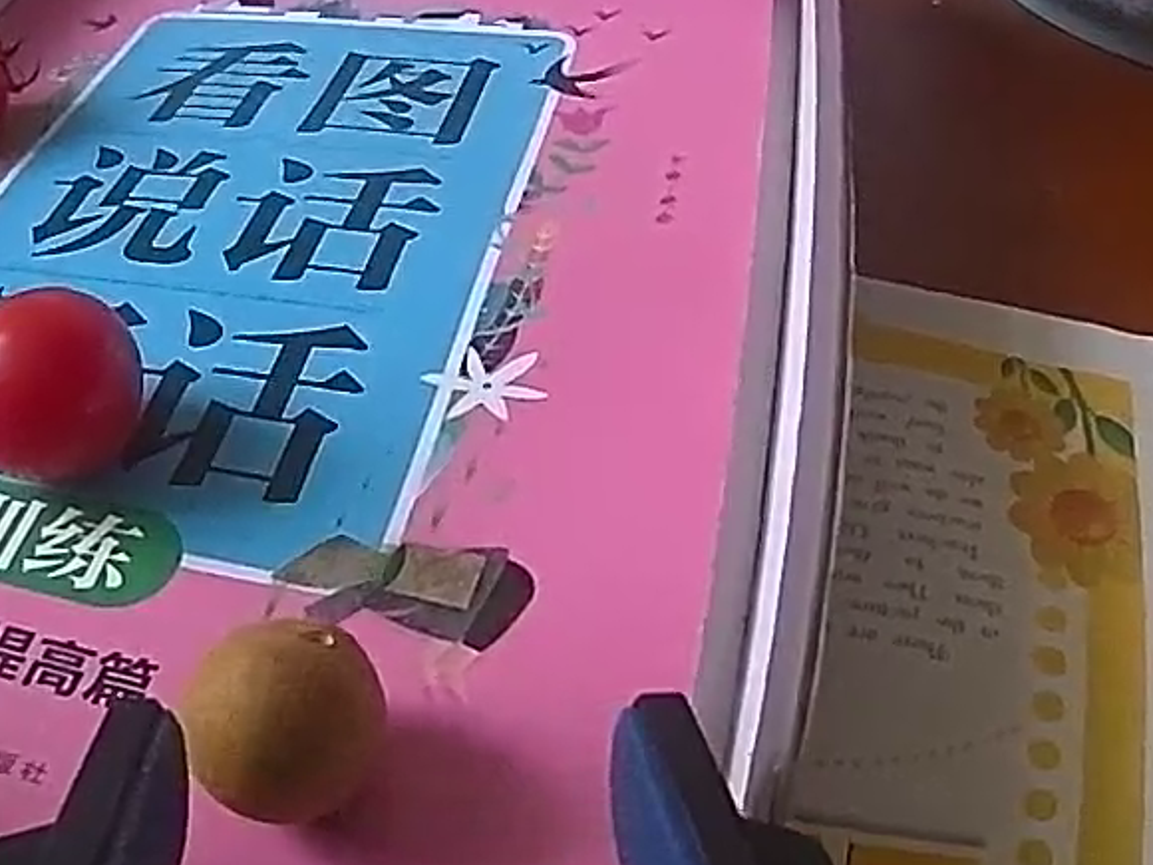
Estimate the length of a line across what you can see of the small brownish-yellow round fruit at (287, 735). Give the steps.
Actual size ≈ 2.5 cm
Edge pixels: (260, 620), (308, 822)
Size in pixels = √((308 − 260)² + (822 − 620)²) = 208 px
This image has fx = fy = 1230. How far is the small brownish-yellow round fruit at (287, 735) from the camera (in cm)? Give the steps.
Depth = focal length × actual size ÷ size in pixels = 1230 × 2.5 ÷ 208 = 14.8 cm
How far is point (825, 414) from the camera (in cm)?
15.6
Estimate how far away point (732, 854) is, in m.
0.086
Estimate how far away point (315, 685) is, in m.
0.138
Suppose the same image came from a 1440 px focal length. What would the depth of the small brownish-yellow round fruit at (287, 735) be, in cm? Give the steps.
Depth = focal length × actual size ÷ size in pixels = 1440 × 2.5 ÷ 208 = 17.3 cm
